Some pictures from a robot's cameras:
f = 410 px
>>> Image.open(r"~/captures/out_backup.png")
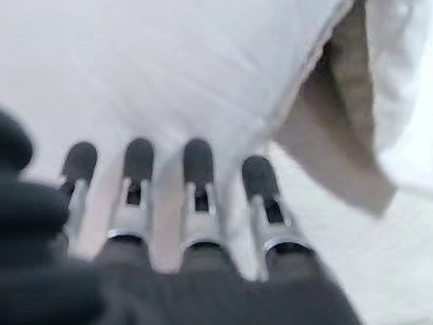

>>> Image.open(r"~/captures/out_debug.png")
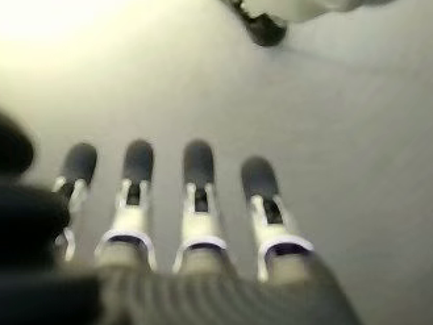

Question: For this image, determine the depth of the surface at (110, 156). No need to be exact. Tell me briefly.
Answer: It's 59 centimeters away.

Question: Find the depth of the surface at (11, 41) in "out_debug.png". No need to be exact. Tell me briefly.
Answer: The surface at (11, 41) in "out_debug.png" sits about 54 centimeters away.

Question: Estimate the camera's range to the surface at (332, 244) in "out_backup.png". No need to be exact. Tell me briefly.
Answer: Depth: 44 centimeters.

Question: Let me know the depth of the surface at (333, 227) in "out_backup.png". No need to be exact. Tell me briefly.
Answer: 45 centimeters, roughly.

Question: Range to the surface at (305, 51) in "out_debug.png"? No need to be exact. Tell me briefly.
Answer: Estimated at 56 centimeters.

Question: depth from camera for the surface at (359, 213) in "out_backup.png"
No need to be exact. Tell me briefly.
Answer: 46 centimeters, roughly.

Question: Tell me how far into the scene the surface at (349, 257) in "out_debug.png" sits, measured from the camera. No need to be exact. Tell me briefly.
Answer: I'd estimate 63 centimeters.

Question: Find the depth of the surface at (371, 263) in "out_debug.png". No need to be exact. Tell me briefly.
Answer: It's roughly 63 centimeters from the lens.

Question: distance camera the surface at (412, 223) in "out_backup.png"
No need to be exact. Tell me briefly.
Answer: 48 centimeters, roughly.

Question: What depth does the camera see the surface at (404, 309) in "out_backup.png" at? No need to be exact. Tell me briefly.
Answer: It's roughly 45 centimeters from the lens.

